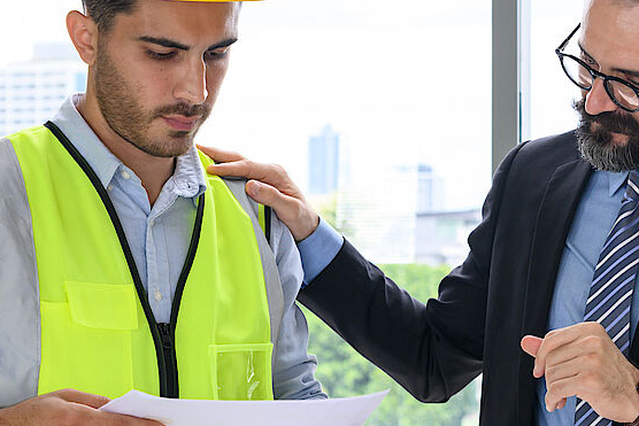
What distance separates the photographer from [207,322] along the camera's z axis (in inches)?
62.5

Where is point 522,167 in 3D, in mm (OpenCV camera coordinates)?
(394, -89, 2019)

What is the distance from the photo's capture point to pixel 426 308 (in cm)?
210

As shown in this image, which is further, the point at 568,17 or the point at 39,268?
the point at 568,17

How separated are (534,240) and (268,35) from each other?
1011mm

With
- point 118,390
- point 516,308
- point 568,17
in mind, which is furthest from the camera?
point 568,17

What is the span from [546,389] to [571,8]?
3.70ft

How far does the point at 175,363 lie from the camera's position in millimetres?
1556

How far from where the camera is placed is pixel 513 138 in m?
2.47

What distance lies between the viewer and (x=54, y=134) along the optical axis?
1648 mm

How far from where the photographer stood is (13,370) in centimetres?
151

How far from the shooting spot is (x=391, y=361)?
2.05 metres

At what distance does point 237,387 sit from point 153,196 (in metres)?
0.33

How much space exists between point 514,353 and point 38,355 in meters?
0.80

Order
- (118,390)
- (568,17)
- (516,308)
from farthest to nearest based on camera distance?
(568,17) → (516,308) → (118,390)

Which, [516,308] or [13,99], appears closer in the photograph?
[516,308]

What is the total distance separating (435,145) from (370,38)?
31cm

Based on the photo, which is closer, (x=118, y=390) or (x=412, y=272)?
(x=118, y=390)

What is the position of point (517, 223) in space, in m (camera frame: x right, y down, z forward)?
(0.37, 0.02, 1.94)

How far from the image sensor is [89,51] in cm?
167

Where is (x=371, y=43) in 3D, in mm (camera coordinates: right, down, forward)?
(129, -417, 2563)

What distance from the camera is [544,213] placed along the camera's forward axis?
188 cm

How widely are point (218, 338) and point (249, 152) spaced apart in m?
1.05
